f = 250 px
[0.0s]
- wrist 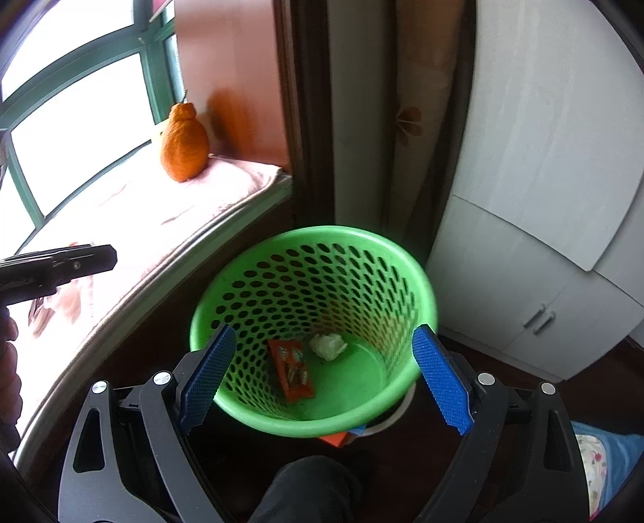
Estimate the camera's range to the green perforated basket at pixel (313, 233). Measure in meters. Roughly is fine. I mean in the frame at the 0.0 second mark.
0.35 m
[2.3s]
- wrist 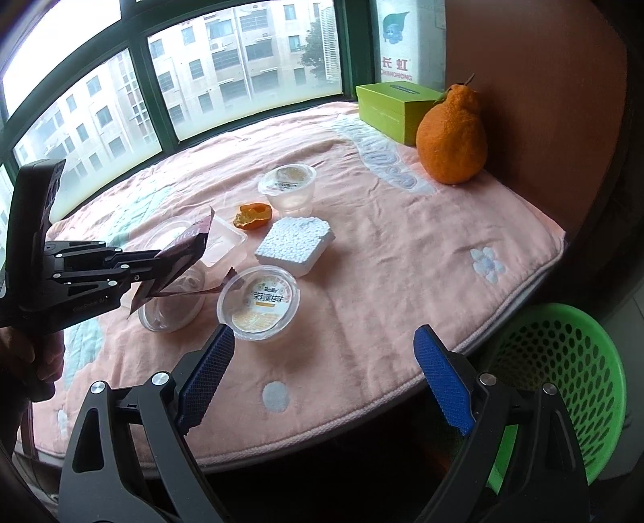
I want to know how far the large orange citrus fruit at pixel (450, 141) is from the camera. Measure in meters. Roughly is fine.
0.26 m
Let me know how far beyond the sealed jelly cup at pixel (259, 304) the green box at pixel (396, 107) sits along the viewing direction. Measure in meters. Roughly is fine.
0.17 m
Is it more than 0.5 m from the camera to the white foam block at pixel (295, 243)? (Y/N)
N
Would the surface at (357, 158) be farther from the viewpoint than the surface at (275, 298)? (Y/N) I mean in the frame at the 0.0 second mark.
Y
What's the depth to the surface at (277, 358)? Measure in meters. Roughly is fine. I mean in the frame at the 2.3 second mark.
0.19 m
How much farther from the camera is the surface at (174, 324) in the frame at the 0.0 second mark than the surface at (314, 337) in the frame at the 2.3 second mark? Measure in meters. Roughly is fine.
0.08 m
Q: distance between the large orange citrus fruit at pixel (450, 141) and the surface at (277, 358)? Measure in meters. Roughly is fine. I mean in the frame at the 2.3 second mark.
0.31 m
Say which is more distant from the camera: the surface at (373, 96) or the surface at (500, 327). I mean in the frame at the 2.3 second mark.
the surface at (373, 96)
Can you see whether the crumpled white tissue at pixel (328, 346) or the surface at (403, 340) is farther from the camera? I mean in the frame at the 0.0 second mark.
the crumpled white tissue at pixel (328, 346)
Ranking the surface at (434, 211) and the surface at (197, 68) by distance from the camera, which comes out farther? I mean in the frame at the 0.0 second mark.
the surface at (434, 211)
